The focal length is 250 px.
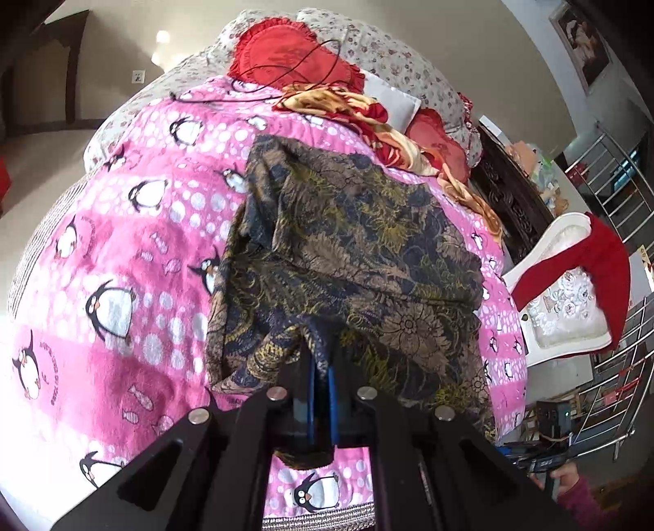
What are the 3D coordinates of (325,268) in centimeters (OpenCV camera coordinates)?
(1.0, -1.2, 28.6)

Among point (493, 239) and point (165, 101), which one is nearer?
point (165, 101)

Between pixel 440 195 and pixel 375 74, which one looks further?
pixel 375 74

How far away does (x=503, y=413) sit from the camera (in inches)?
15.14

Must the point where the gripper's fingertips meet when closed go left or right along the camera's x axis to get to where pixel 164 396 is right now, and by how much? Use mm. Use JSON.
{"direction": "left", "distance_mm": 121}

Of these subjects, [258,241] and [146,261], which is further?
[258,241]

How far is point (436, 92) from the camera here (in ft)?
2.537

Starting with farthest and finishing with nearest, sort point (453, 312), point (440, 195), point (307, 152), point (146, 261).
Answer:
point (440, 195)
point (453, 312)
point (307, 152)
point (146, 261)

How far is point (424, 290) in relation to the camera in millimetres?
338

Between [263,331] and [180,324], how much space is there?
0.076 m

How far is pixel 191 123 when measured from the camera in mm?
280

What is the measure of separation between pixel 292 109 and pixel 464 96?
4.112 feet

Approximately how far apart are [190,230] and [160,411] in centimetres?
17.3

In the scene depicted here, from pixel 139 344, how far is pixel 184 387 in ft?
0.169

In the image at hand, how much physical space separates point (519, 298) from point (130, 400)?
1.036m

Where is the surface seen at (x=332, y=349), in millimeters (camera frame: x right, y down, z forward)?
(7, 30, 103)

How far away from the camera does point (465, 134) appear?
94.5cm

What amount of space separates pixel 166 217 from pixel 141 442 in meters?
0.209

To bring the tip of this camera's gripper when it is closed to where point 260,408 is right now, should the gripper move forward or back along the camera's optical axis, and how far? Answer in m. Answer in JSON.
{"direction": "back", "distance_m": 0.060}

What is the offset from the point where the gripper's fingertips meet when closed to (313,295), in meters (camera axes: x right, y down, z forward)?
(-0.002, -0.018, 0.134)

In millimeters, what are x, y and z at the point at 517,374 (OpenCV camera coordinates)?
(535, 252, 468)

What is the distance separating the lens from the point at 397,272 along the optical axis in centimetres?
33.5

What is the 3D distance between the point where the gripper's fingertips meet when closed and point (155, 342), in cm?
13.8

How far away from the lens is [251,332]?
8.39 inches

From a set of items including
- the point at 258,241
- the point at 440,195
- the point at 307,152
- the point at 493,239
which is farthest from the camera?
the point at 493,239

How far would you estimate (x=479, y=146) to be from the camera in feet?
3.276

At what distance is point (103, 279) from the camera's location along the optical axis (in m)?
0.162
